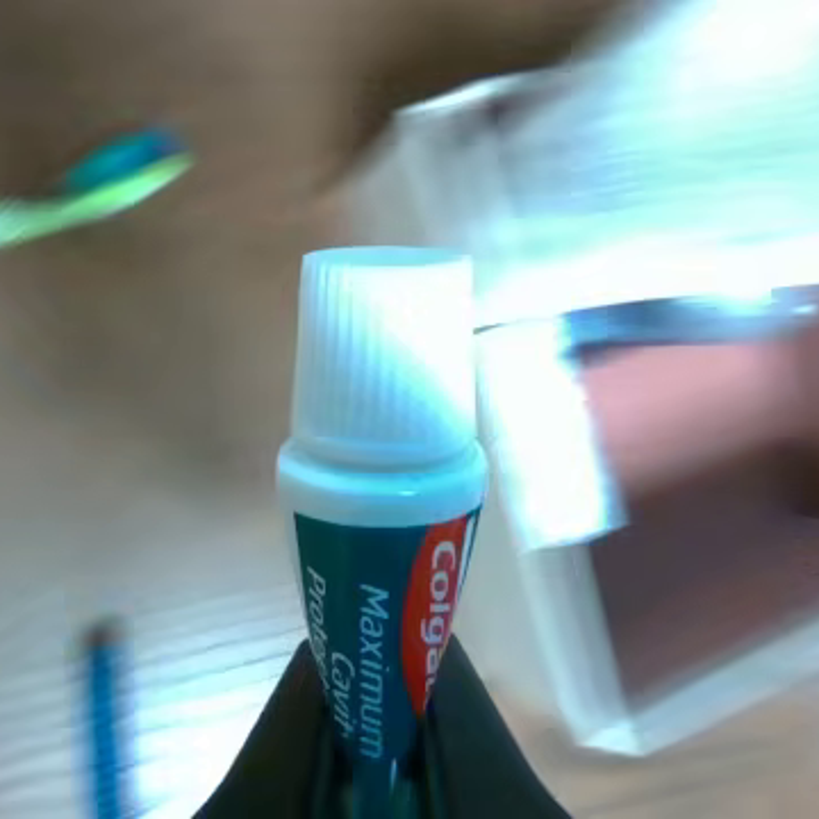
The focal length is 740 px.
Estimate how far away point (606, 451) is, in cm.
31.3
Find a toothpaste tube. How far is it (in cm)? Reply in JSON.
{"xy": [381, 462], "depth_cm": 6.5}
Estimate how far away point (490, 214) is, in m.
0.198
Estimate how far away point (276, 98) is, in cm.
27.4
